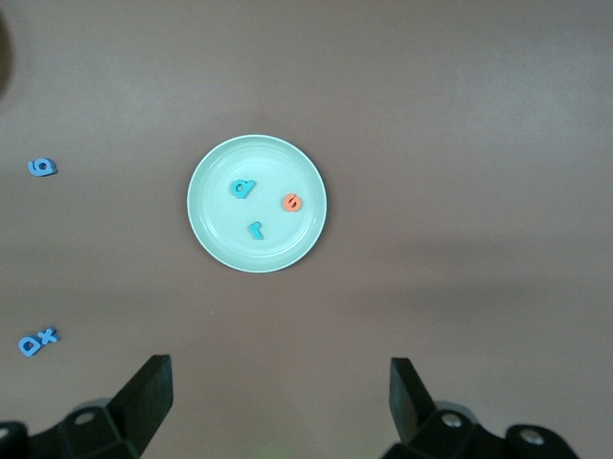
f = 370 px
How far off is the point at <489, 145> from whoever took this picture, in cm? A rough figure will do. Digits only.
54

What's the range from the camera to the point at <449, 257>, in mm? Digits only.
570

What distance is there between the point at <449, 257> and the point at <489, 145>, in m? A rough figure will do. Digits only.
0.18

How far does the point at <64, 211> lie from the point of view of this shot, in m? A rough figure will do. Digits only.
0.55

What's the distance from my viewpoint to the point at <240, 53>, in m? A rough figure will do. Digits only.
0.51

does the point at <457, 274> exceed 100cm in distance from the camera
Nope

